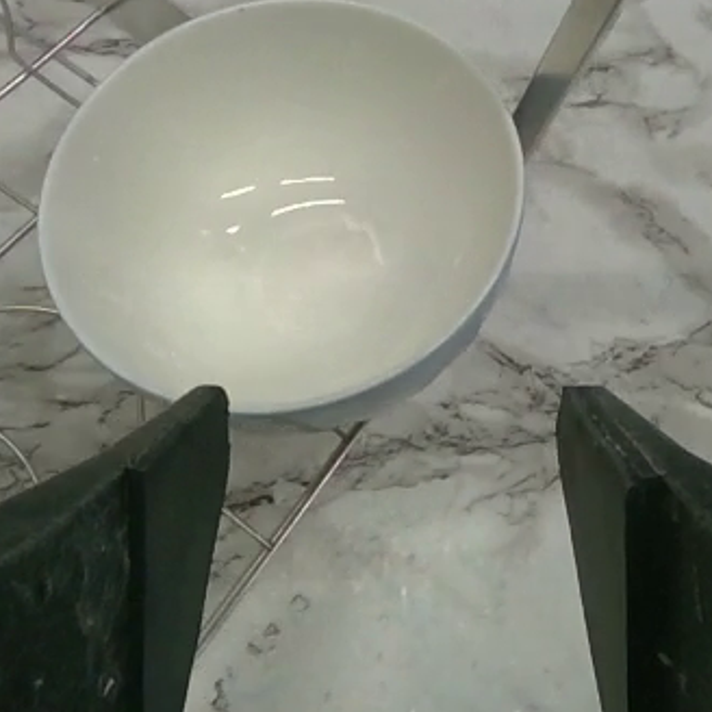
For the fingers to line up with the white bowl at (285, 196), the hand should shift 3.3 cm left.
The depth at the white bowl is 23.5 cm.
